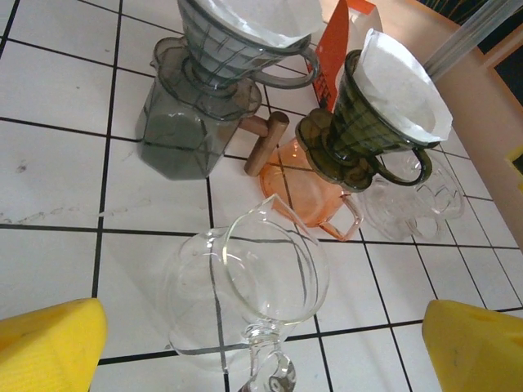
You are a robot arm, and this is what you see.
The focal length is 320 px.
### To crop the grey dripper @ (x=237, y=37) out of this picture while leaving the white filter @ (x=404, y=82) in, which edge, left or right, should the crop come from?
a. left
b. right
a

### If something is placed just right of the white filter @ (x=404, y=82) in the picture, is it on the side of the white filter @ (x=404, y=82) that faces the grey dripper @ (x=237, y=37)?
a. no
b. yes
a

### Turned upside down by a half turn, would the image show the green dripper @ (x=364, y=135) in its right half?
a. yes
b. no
b

